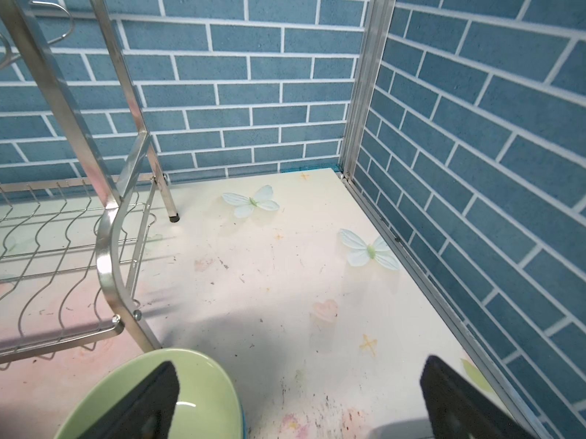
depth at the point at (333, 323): 327 mm
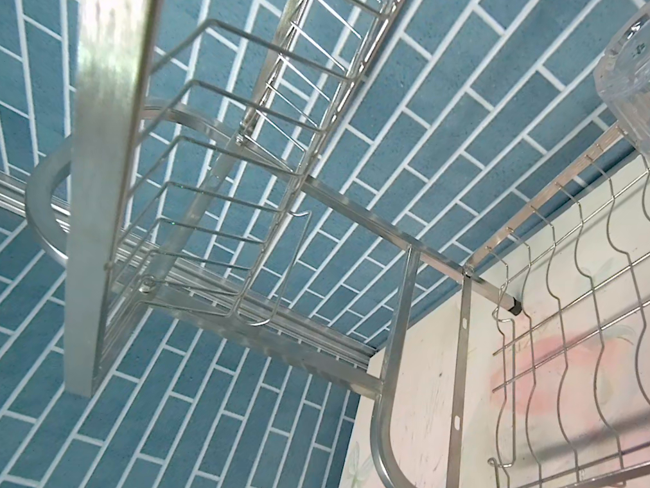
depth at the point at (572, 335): 359 mm
